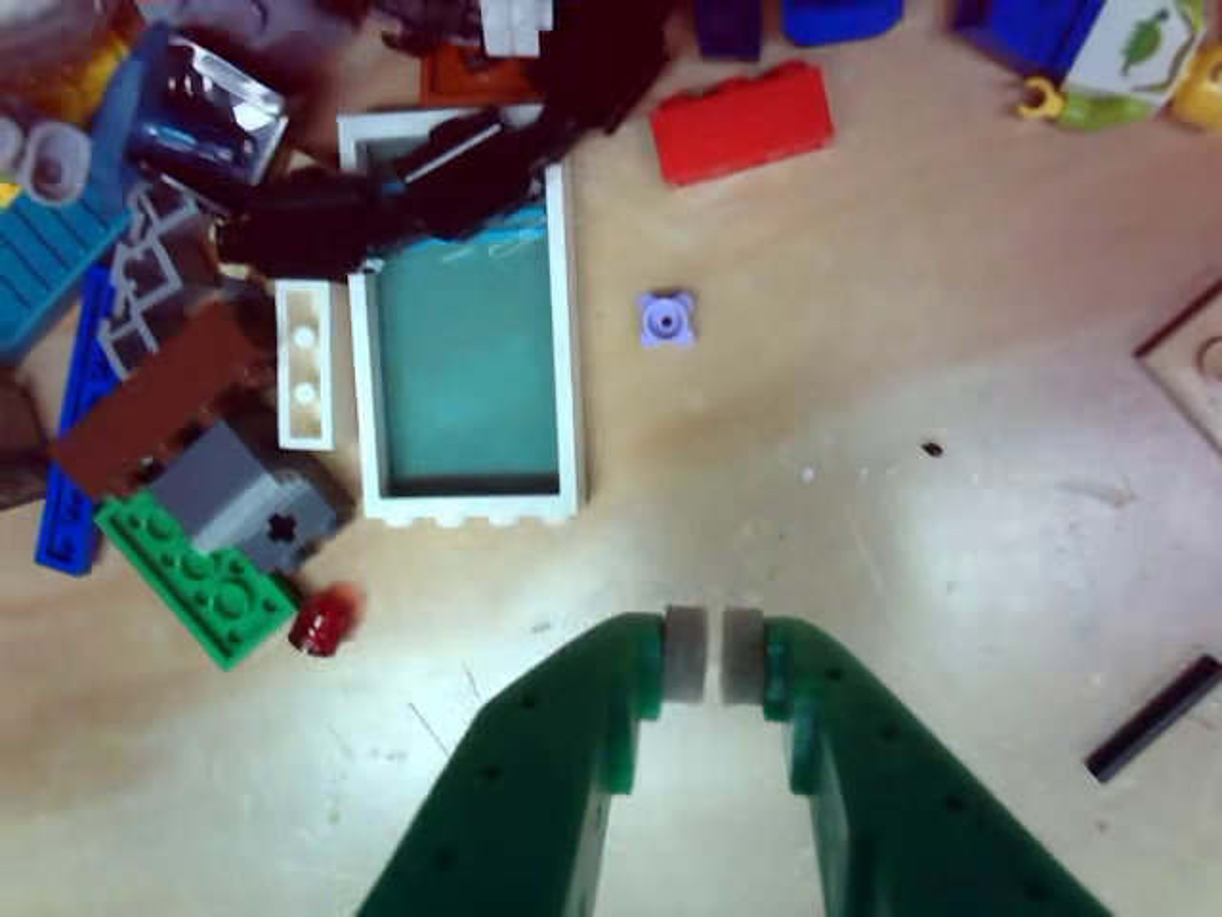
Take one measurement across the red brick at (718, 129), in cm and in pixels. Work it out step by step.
Actual size ≈ 2.2 cm
Edge pixels: (657, 147), (827, 98)
Size in pixels = √((827 - 657)² + (147 - 98)²) = 177 px
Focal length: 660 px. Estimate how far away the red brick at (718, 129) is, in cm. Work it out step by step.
Depth = focal length × actual size / size in pixels = 660 × 2.2 / 177 = 8.2 cm
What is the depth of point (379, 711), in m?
0.103
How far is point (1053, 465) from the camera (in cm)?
9.0
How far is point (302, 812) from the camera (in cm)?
10.6
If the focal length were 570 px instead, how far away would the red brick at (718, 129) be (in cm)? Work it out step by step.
Depth = focal length × actual size / size in pixels = 570 × 2.2 / 177 = 7.1 cm
